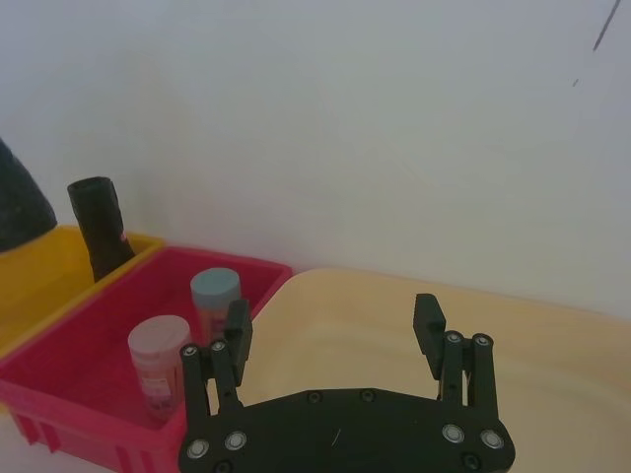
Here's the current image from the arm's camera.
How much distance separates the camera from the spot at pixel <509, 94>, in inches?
I'd estimate 12.1 in.

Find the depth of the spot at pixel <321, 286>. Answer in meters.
0.434 m from the camera.

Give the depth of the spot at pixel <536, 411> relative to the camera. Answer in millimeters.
Maybe 347 mm.

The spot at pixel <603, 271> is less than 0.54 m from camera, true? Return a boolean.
True

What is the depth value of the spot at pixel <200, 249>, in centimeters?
It's roughly 50.0 cm from the lens.

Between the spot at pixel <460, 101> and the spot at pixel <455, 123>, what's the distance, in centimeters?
Just about 1.9 cm.

